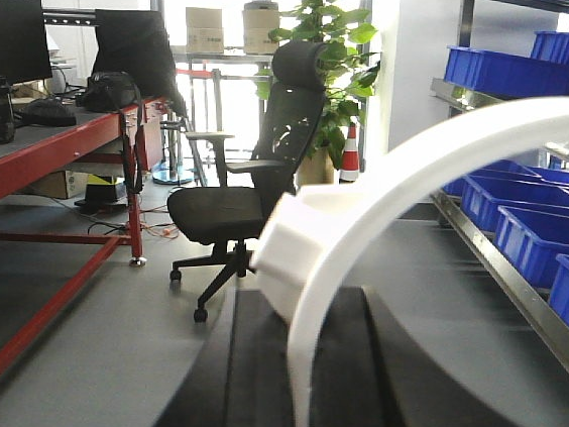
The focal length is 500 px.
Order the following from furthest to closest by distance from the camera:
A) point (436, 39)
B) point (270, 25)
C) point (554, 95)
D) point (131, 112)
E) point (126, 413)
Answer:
point (270, 25) > point (436, 39) > point (131, 112) > point (554, 95) > point (126, 413)

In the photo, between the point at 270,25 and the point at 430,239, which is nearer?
the point at 430,239

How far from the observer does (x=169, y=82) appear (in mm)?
2620

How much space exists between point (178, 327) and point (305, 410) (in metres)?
2.025

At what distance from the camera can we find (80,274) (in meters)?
2.139

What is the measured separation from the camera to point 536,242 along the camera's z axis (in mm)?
1600

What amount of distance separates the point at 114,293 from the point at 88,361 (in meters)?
0.461

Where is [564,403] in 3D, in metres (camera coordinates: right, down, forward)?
(0.899, 0.609, 1.645)

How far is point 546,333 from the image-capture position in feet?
4.895

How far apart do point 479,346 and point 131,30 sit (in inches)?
80.88

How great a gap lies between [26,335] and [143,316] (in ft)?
1.434

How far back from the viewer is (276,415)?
77mm

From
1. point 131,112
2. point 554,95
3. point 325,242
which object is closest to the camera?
point 325,242

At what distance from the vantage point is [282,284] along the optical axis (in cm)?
8.9

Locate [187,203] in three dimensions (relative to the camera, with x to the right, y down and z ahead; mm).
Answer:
(-420, -44, 2178)

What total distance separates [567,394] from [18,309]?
2069 mm

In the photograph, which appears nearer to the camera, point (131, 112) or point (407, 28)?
point (131, 112)

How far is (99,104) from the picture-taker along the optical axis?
7.188 feet

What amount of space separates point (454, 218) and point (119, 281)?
155.6cm

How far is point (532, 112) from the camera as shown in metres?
0.080

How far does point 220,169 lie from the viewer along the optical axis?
2362mm

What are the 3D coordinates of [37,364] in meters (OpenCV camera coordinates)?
(-0.855, 0.524, 1.815)

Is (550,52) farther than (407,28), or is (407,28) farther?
(407,28)
